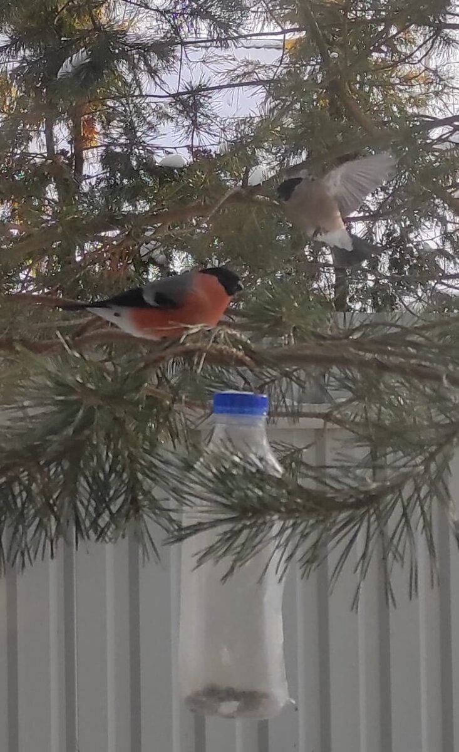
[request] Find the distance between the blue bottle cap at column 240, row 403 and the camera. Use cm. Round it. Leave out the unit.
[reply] 75
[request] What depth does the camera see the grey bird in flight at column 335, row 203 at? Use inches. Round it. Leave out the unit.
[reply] 45
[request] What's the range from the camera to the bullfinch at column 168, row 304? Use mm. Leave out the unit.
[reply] 939
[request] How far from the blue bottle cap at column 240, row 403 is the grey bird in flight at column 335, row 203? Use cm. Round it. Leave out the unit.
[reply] 45
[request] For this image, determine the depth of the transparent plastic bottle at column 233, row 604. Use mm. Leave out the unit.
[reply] 891
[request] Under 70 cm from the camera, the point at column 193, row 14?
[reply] no
